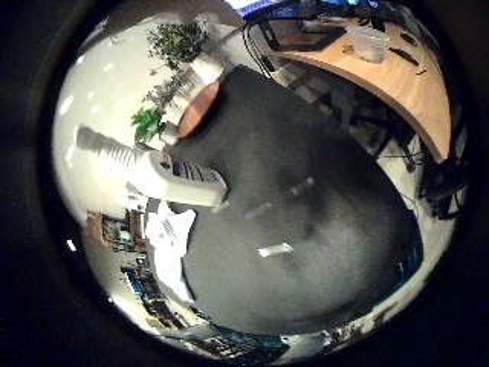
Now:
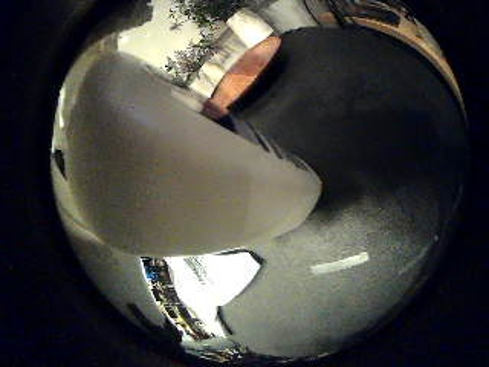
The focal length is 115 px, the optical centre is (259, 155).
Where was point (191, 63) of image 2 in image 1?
[166, 95]
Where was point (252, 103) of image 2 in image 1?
[201, 131]
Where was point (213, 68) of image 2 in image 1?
[180, 98]
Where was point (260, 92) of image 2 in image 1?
[205, 124]
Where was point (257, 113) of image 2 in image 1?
[202, 138]
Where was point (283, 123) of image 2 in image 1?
[210, 145]
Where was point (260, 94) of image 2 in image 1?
[205, 125]
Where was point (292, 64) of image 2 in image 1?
[223, 106]
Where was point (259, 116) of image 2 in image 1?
[202, 140]
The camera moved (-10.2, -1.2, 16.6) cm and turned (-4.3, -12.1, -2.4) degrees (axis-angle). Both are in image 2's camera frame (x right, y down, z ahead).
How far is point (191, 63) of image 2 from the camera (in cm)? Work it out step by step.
Same point in image 1: (166, 95)
Lens distortion: too large to triangulate
Depth ≈ 27.4 cm
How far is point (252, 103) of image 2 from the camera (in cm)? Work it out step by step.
Same point in image 1: (201, 131)
Lens distortion: too large to triangulate
Depth ≈ 21.9 cm
